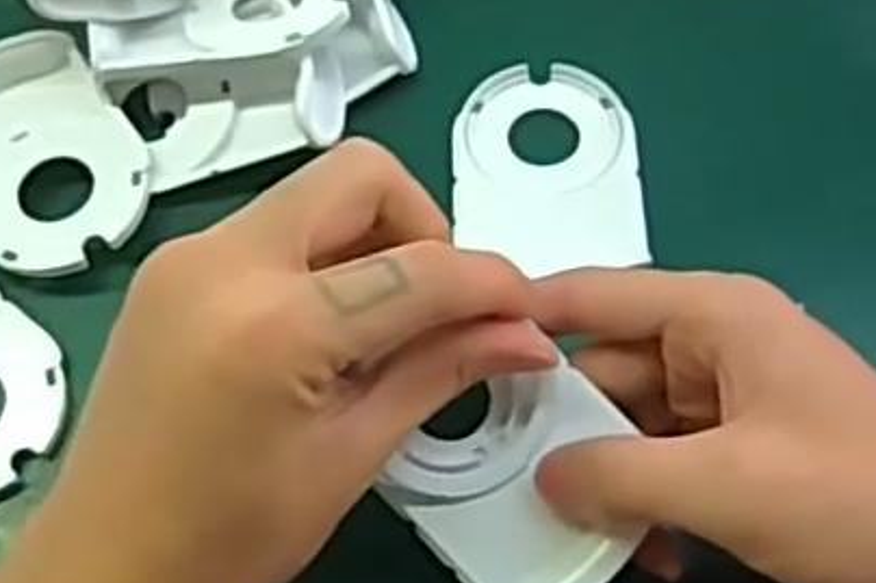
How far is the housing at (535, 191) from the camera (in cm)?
40.9
